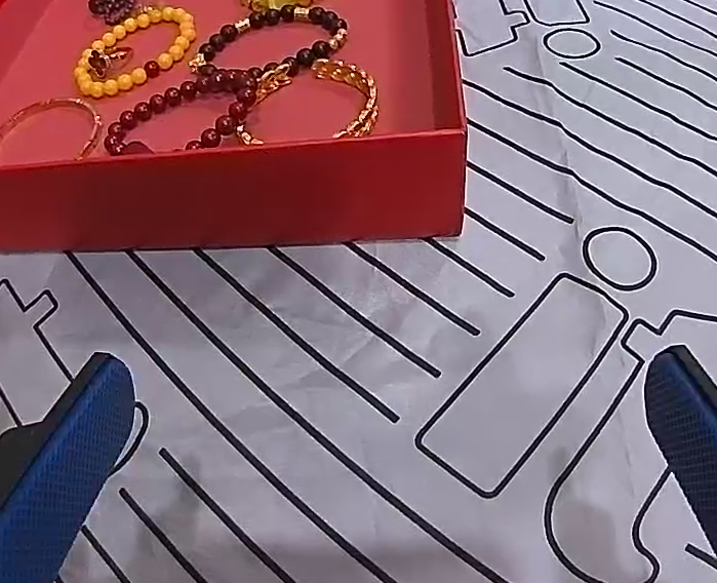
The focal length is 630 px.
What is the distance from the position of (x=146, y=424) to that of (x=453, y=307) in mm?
104

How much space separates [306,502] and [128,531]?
0.181ft

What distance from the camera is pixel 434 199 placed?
7.65 inches

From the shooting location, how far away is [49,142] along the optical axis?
0.265 meters

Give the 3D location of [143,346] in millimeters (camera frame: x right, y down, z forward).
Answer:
(-72, 20, 205)

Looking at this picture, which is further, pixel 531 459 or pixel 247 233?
pixel 247 233

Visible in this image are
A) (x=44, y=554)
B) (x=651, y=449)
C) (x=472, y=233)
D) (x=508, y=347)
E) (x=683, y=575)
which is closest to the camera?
(x=44, y=554)

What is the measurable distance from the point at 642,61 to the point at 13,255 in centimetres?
28.5

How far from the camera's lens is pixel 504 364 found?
0.190 metres

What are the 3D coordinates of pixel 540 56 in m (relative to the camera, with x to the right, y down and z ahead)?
(0.081, -0.103, 0.260)

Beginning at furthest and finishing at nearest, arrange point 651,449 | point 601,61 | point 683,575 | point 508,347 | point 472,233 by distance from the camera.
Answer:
point 601,61
point 472,233
point 508,347
point 651,449
point 683,575

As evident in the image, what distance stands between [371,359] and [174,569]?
0.290ft

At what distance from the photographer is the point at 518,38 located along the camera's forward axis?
0.269 m

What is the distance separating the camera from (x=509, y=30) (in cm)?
27.3

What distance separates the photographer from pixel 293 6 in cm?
28.8

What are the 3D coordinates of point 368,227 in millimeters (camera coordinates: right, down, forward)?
(3, -21, 209)

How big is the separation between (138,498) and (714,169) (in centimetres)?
23.5

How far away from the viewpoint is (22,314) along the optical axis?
0.715 ft

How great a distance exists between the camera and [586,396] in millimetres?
181

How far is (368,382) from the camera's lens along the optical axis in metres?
0.193

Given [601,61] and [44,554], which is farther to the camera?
[601,61]

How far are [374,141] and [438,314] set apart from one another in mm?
60
